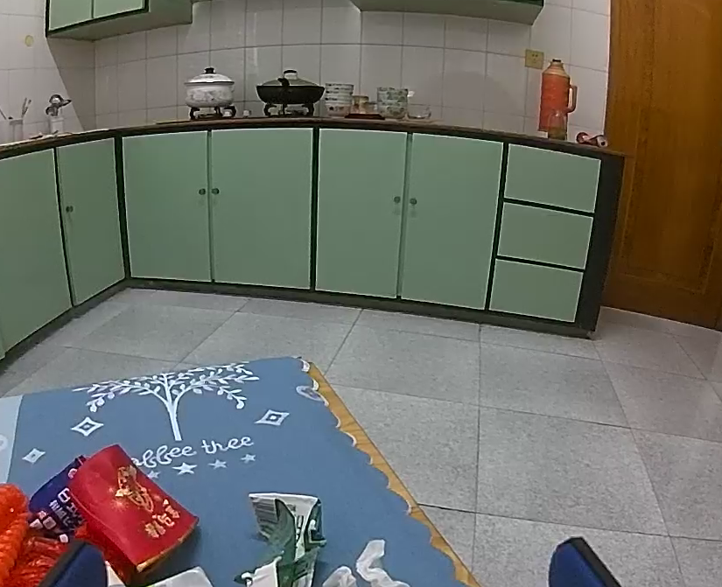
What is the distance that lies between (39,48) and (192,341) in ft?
6.049

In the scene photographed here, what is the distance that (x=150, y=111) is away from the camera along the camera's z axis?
2.746 m

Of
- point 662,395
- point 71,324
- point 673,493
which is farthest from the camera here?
point 71,324

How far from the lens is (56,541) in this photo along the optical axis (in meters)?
0.284

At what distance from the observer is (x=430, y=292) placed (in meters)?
2.200

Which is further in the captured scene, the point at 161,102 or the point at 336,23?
the point at 161,102

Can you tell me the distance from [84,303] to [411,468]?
1.661 meters

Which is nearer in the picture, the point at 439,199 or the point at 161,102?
the point at 439,199

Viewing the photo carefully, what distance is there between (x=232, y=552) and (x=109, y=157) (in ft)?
7.575

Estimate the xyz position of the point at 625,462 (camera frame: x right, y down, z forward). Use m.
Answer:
(0.741, 0.434, 1.308)

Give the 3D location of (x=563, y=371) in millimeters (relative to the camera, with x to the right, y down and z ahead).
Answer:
(726, 256, 1819)

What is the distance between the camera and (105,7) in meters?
2.145

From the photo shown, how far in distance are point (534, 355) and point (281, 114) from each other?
149.6cm

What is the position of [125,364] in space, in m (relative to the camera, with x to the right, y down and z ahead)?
(-0.808, 0.222, 1.716)

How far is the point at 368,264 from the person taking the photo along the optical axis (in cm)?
222.0

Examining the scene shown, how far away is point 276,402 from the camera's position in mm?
536

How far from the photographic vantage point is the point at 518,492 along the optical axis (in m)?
1.181

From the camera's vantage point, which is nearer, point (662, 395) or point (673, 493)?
point (673, 493)

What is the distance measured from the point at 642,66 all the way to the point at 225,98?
78.20 inches

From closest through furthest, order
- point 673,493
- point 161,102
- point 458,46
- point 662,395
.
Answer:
1. point 673,493
2. point 662,395
3. point 458,46
4. point 161,102

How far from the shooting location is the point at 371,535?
0.367m

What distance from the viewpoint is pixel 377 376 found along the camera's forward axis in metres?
1.709

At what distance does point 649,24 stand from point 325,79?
1.638 m
